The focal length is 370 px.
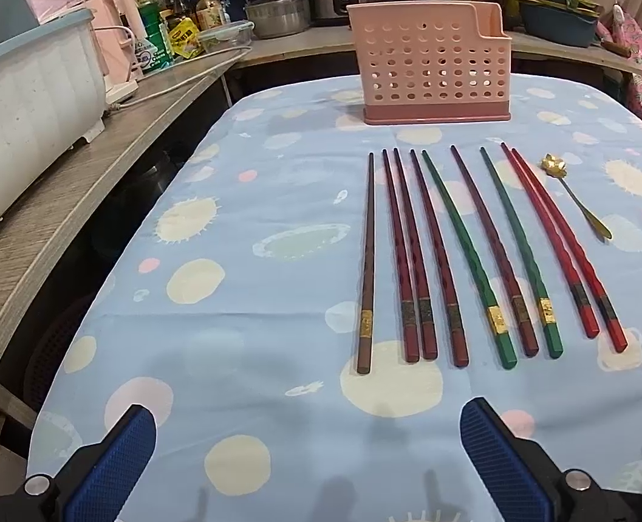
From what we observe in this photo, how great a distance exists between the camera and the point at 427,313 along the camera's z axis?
0.699 ft

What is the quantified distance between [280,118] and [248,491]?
0.459 meters

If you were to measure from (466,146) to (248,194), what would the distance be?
0.228 m

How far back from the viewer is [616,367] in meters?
0.162

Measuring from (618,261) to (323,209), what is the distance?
24.5cm

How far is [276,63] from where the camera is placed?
0.783 metres

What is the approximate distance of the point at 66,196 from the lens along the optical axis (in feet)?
0.976

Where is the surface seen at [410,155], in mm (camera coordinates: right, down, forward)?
(89, -105, 355)

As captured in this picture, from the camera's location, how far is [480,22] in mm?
373

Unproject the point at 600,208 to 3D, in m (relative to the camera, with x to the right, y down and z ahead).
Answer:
(0.248, -0.053, 0.262)

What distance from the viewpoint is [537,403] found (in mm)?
162

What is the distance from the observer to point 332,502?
0.145 m

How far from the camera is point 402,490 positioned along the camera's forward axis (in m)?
0.144

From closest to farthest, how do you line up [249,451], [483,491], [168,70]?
[483,491] → [249,451] → [168,70]

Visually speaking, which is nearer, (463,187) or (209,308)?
(209,308)

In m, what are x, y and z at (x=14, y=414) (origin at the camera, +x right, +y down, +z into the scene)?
(-0.263, 0.125, 0.218)

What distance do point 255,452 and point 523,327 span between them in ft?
0.539

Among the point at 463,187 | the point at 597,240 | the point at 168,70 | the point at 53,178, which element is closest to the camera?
the point at 597,240

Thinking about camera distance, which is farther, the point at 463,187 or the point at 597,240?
the point at 463,187

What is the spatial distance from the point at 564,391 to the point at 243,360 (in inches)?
7.38

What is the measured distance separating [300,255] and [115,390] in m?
0.163

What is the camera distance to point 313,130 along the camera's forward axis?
43.8 cm
